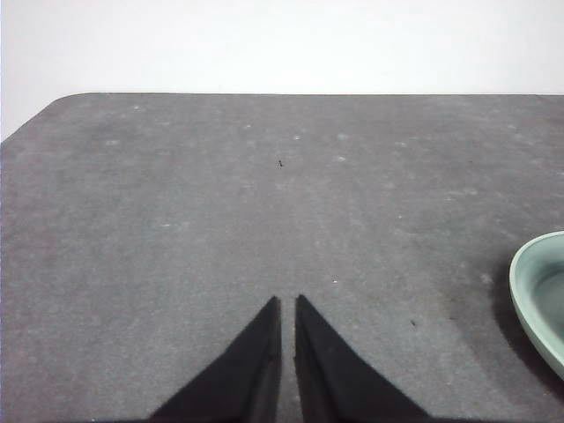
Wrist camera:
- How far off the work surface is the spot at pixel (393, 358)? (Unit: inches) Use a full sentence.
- Relative to the work surface, the height of the spot at pixel (393, 358) is 0.0 inches.
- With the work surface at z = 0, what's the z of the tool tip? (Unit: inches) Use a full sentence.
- The fingertips are 4.7 inches off the work surface.
